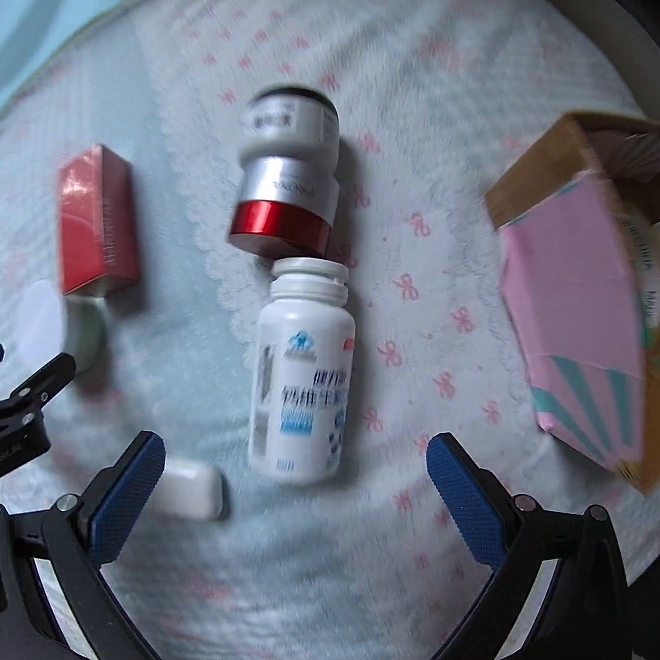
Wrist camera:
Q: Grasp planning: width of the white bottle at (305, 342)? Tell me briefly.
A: 4.5 cm, roughly.
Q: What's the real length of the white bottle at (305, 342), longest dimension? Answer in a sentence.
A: I'd say 10.7 cm.
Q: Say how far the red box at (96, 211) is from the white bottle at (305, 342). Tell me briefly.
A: About 15.3 cm, straight-line.
